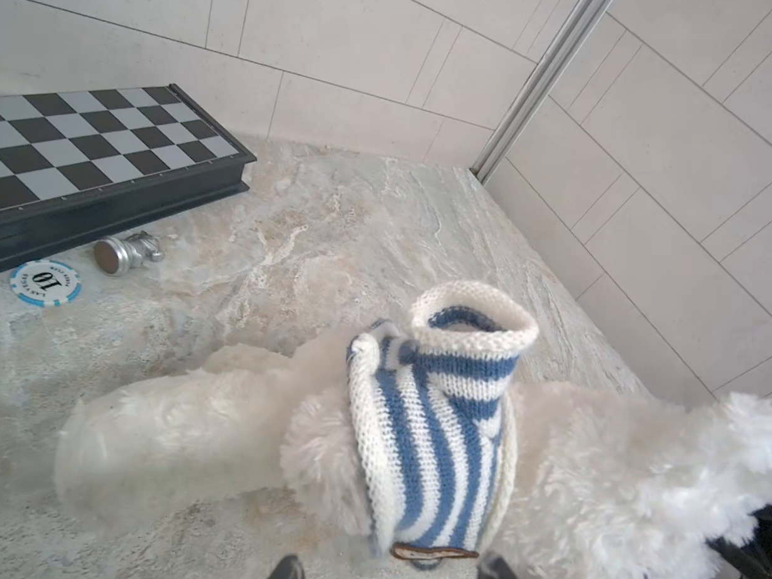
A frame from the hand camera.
**At which pixel can you see a striped shirt, and how far away, in inches?**
column 427, row 449, 5.9 inches

